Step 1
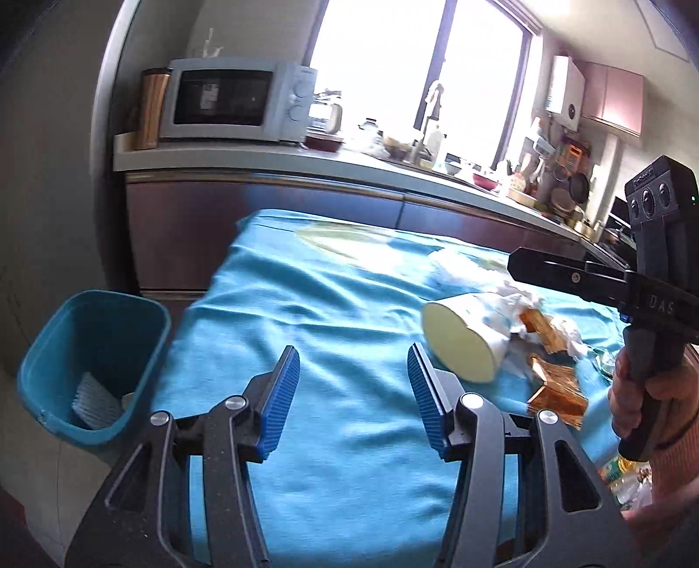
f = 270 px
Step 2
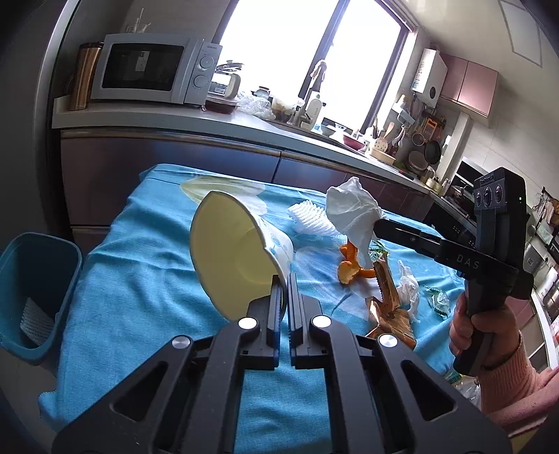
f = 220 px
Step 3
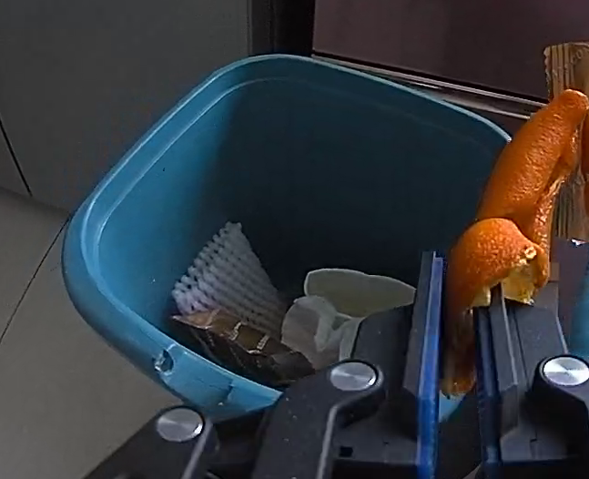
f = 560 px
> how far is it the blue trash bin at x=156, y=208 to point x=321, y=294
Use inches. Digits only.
5.1
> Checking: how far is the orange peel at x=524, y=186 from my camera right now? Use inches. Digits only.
5.1
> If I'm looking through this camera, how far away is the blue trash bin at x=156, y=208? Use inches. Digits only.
11.7
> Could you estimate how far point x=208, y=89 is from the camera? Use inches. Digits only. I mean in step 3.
11.9
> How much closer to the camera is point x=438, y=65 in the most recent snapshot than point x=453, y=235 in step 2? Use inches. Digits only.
23.5
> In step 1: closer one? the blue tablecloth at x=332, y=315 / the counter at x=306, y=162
blue tablecloth
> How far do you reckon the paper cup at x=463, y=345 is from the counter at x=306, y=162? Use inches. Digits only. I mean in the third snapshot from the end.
20.3
